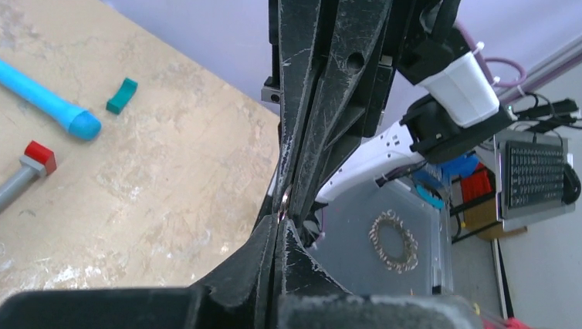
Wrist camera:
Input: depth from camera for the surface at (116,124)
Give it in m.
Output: ~0.632 meters
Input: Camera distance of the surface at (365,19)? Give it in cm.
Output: ~14.4 centimeters
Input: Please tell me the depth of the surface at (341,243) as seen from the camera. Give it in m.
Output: ~0.769 meters
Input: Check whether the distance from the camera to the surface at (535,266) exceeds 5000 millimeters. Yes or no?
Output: no
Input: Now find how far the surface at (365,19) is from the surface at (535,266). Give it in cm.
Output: ~291.0 centimeters
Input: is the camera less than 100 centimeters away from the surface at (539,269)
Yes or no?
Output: no
